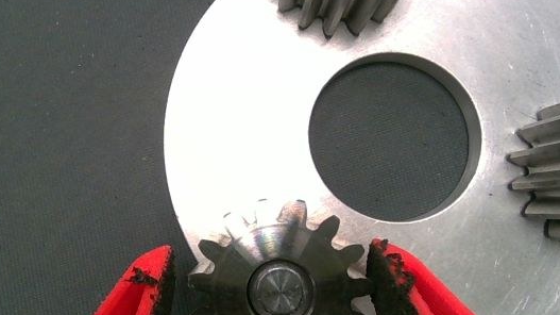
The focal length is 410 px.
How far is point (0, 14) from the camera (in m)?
0.13
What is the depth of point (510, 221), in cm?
11.7
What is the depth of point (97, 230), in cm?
12.3
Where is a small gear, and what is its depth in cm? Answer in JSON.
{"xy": [545, 161], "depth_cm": 10.8}
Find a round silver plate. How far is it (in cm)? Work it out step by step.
Position in the image: (481, 22)
Edge pixels: (165, 139), (518, 139)
Apparent size = 518 - 165 = 353 px
Actual size ≈ 10.6 cm
Depth = focal length * actual size / apparent size = 410 * 10.6 / 353 = 12.3 cm
